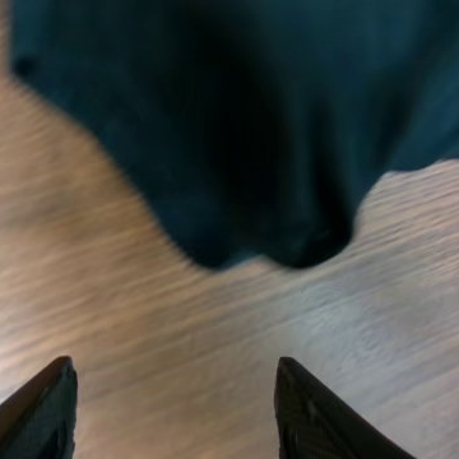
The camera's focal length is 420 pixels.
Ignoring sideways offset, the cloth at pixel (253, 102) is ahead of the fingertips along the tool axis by 3 in.
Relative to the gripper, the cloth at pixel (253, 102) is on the right.
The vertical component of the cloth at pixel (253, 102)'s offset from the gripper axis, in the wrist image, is 2 in up.
